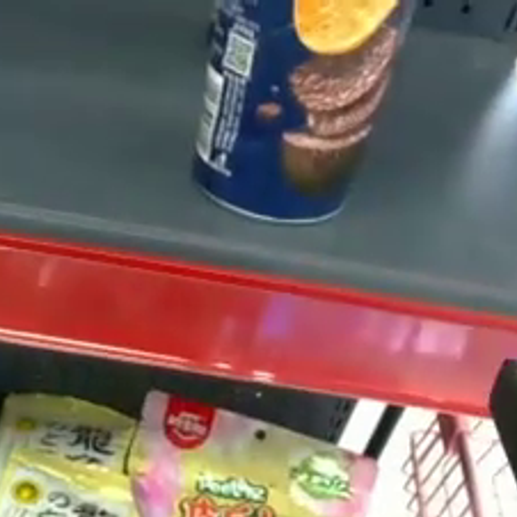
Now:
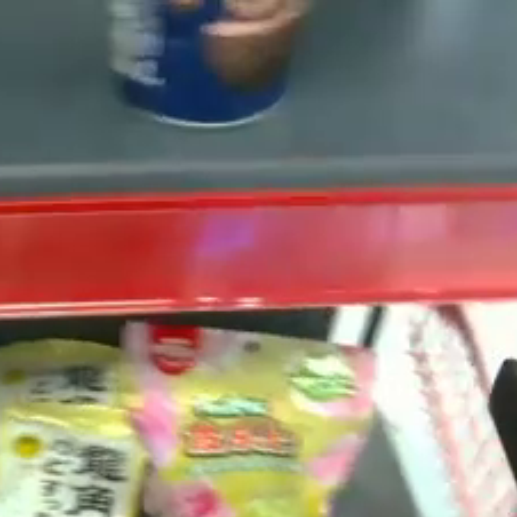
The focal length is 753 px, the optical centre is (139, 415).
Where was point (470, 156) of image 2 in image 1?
[495, 289]
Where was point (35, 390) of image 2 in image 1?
[44, 440]
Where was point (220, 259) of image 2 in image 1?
[247, 333]
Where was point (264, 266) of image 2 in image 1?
[287, 348]
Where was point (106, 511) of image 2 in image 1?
out of view
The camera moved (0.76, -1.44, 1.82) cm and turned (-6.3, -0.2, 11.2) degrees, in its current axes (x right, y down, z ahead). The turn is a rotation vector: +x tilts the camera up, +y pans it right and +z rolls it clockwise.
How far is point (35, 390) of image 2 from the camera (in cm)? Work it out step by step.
In image 1: (44, 440)
Lens distortion: small
With the camera's turn undone = (44, 440) rotated by (6.3, 0.2, -11.2) degrees = (45, 375)
Parallax in y = 375 − 390 = -15 px
Pixels from centre = 375 − 415 = -40 px
Depth = (focal length × move down − pixels from centre × move ahead) / parallax = (753 × (-1.44) − (-40) × 1.82) / (-15) = (-1084.32 − (-72.8)) / (-15) = -1011.52 / (-15) = 67.4 cm
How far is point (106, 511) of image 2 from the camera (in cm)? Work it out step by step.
In image 1: out of view, so can't triangulate
Estimated depth ≈ 61.4 cm
